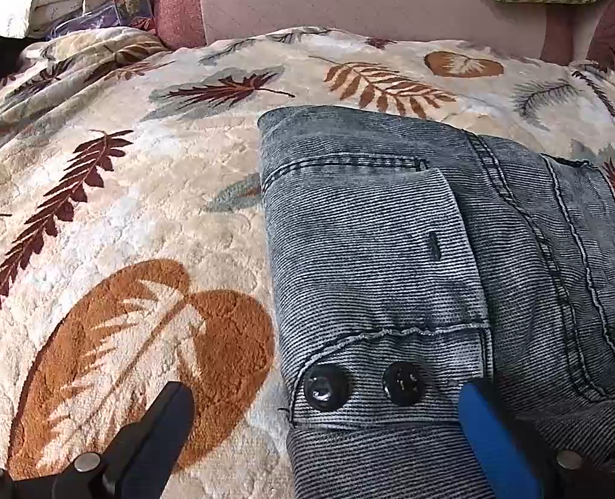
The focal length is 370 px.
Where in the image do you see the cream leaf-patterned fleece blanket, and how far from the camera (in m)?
(94, 209), 0.227 m

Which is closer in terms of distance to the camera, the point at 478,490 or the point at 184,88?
the point at 478,490

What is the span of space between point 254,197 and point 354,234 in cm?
11.0

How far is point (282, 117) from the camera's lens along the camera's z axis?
20.4 cm

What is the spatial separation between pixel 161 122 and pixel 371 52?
0.283 meters

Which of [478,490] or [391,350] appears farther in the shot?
[391,350]

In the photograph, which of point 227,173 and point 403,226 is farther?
point 227,173

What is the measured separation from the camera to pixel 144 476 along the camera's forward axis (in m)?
0.068

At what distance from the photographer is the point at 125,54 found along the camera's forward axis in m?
0.451

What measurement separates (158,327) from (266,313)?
0.052 meters

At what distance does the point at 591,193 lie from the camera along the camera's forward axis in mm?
174

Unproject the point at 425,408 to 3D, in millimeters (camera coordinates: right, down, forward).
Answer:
(37, 49, 103)

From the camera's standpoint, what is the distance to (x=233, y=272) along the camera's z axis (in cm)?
18.8

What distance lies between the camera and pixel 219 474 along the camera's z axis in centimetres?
11.6

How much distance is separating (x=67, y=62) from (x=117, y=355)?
528 mm

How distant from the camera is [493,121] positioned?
0.896ft

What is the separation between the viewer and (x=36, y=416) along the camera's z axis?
124mm

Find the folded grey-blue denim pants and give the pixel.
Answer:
(444, 305)

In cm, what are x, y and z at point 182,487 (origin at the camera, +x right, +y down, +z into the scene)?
(-4.8, 8.7, 11.1)
